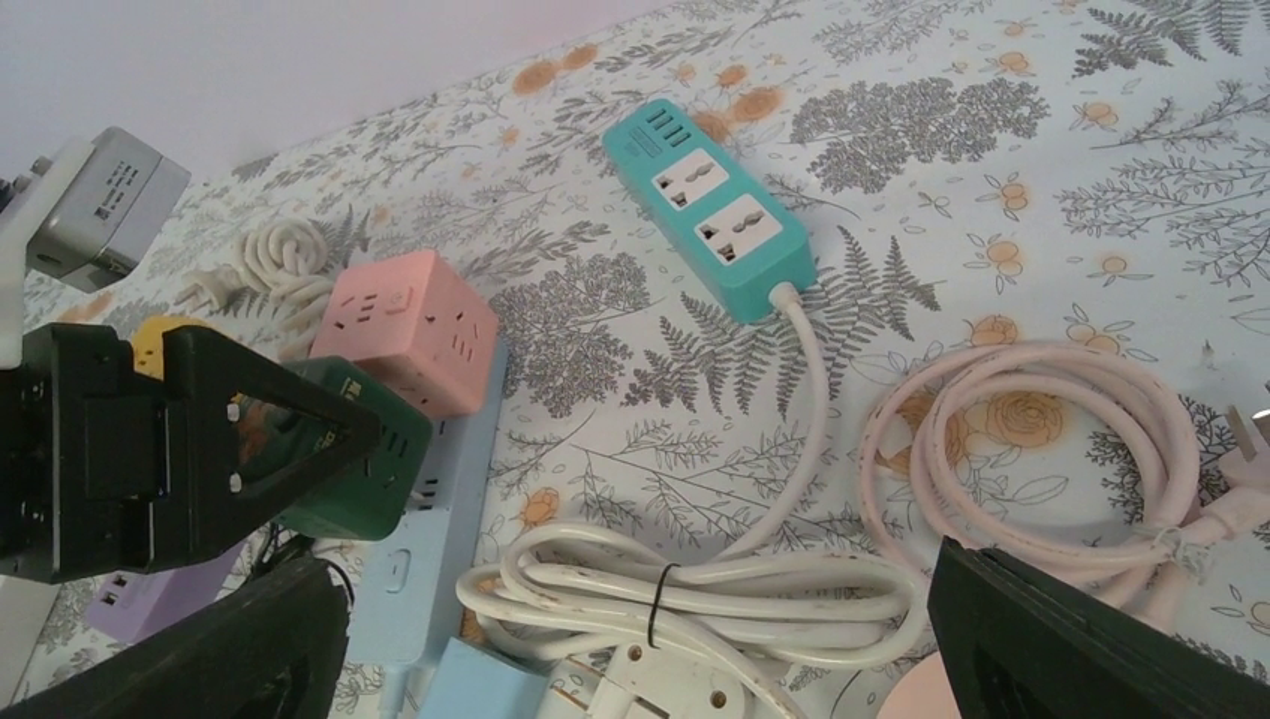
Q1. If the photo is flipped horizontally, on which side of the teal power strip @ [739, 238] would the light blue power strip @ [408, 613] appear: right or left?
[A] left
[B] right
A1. B

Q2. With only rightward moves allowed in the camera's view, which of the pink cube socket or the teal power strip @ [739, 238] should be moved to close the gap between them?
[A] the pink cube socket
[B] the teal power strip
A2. A

